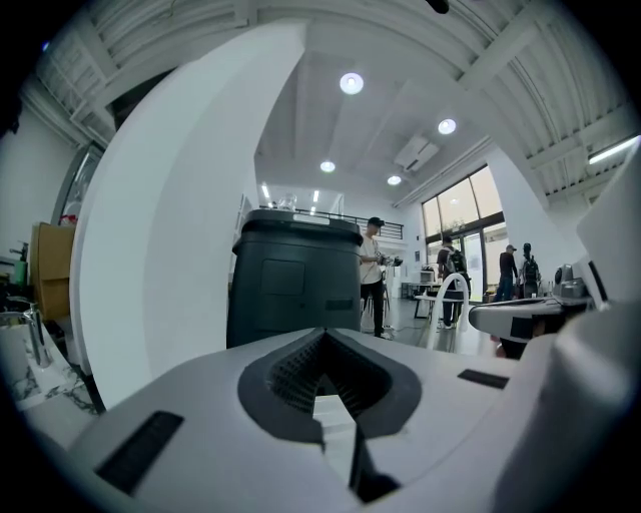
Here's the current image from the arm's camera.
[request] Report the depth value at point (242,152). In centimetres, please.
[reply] It's roughly 30.2 centimetres from the lens.
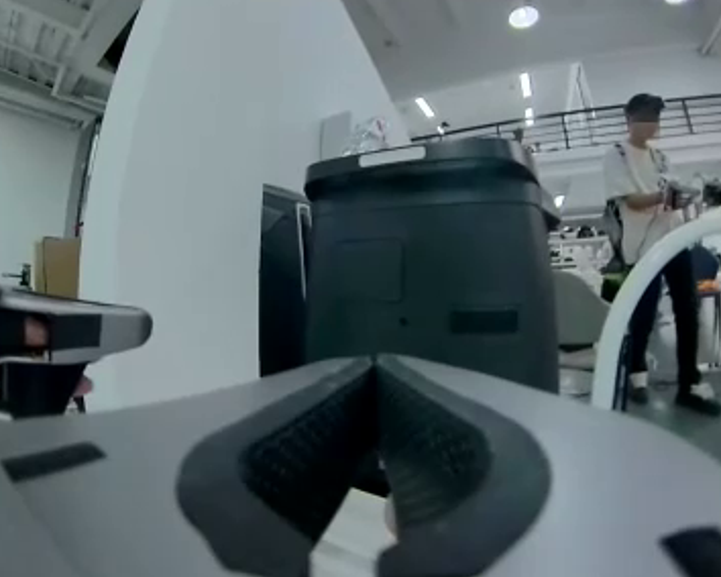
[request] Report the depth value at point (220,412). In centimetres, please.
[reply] It's roughly 7.4 centimetres from the lens.
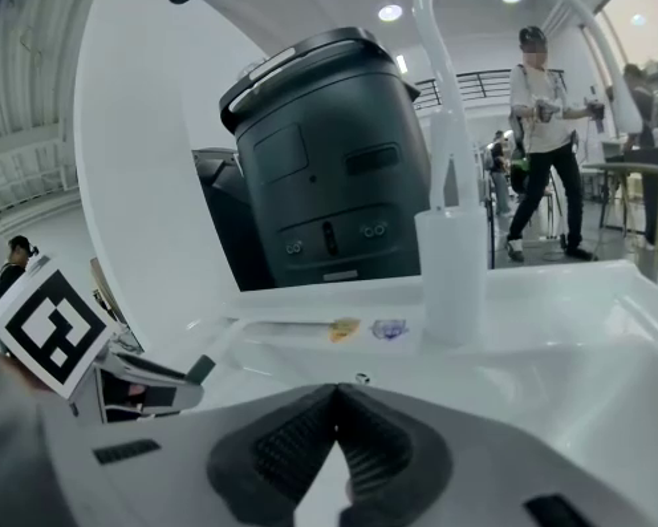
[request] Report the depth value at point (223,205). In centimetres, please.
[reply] It's roughly 77.5 centimetres from the lens.
